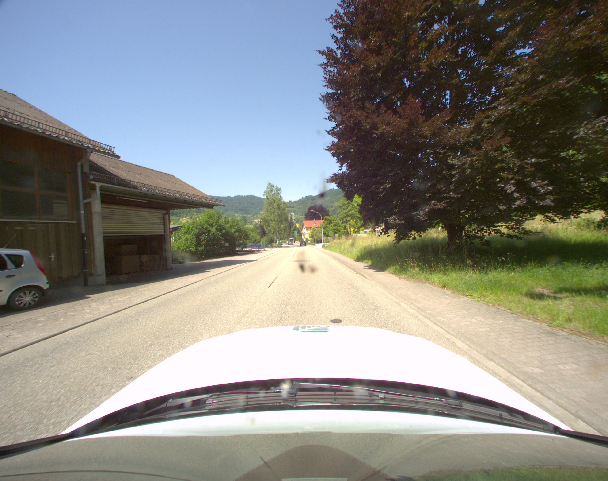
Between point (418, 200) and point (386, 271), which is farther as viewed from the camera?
point (386, 271)

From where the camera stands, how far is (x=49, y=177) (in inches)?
326

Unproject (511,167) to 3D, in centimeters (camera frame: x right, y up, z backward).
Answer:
(507, 176, -568)

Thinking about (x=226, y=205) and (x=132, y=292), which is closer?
(x=132, y=292)

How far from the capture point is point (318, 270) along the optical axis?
11403 mm

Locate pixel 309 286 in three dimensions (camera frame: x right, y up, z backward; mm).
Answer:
(54, -1570, -7593)

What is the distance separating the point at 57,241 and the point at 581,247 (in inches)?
726

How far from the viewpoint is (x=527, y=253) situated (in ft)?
26.6

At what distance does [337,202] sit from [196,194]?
27646 millimetres

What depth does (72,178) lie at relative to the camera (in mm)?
8686

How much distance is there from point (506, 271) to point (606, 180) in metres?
3.84

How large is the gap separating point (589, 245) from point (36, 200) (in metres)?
19.1

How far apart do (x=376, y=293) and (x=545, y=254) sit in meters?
5.95

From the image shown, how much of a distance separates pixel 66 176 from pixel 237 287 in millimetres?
7880

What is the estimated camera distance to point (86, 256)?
9.01 metres

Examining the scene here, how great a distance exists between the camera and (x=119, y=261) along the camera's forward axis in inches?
644

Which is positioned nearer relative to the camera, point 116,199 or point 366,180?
point 366,180

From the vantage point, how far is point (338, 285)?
7731mm

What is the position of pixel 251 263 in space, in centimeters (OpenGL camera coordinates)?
(-439, -186, -1758)

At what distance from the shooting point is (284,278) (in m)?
9.35

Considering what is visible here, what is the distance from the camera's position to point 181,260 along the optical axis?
23631mm

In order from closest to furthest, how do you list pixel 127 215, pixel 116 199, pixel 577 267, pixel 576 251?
pixel 577 267, pixel 576 251, pixel 116 199, pixel 127 215

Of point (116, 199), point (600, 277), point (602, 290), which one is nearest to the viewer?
point (602, 290)
